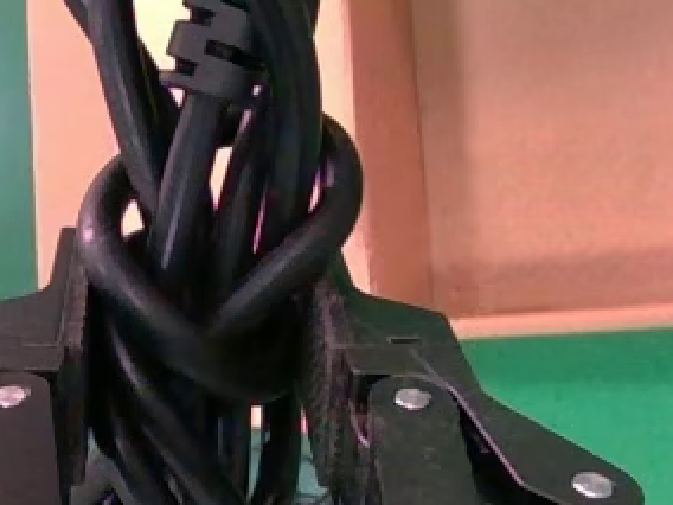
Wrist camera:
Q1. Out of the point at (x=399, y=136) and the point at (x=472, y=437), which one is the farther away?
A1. The point at (x=399, y=136) is further away.

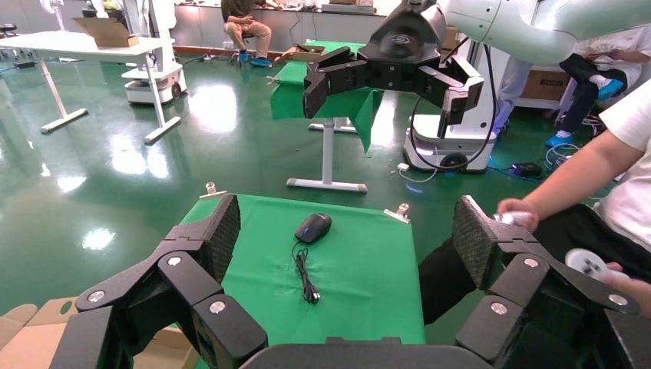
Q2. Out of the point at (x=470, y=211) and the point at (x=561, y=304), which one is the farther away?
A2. The point at (x=470, y=211) is further away.

